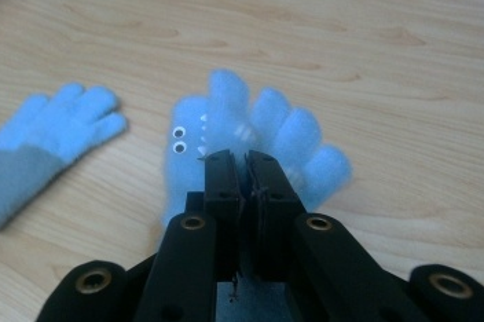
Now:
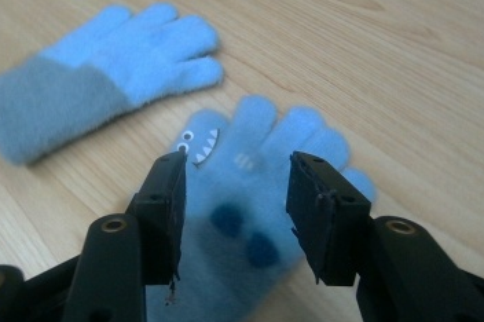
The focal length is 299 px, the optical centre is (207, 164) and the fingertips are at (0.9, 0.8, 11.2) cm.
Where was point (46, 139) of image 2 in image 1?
[8, 206]
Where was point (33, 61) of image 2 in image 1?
out of view
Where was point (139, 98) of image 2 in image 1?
[70, 156]
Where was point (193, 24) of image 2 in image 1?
[96, 92]
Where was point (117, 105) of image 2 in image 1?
[55, 166]
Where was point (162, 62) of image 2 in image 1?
[80, 126]
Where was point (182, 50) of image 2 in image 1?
[92, 113]
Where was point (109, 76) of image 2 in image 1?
[43, 147]
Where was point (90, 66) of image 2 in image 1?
[26, 145]
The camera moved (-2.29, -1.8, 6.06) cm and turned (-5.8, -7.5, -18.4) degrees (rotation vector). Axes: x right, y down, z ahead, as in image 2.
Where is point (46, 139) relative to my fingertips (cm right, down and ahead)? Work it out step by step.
In image 1: (8, 206)
Lens distortion: small
With the camera's turn undone = (8, 206) rotated by (5.8, 7.5, 18.4) degrees = (61, 120)
Disparity in y = 120 - 139 = -19 px
Pixels from centre = 120 - 164 = -44 px
Depth = (focal length · move down - pixels from centre · move ahead) / disparity = (299 · (-1.8) - (-44) · 6.06) / (-19) = (-538.2 - (-266.64)) / (-19) = -271.56 / (-19) = 14.3 cm
Right of the camera = (x - centre x) · depth / focal length = (46 - 207) · 14.3 / 299 = -7.7 cm
Down from the camera = (y - centre y) · depth / focal length = (139 - 164) · 14.3 / 299 = -1.2 cm
Offset = (right, down, depth) - fingertips = (-7.7, -1.2, 14.3) - (0.9, 0.8, 11.2) = (-8.6, -2.0, 3.1) cm
Between the fingers? no
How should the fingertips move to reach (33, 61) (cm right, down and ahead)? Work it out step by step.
In image 1: out of view, so can't triangulate
Depth ≈ 16.0 cm
Right of the camera = (x - centre x) · depth / focal length = (33 - 207) · 16.0 / 299 = -9.3 cm
Down from the camera = (y - centre y) · depth / focal length = (61 - 164) · 16.0 / 299 = -5.5 cm
Offset = (right, down, depth) - fingertips = (-9.3, -5.5, 16.0) - (0.9, 0.8, 11.2) = (-10.2, -6.3, 4.8) cm
Between the fingers? no
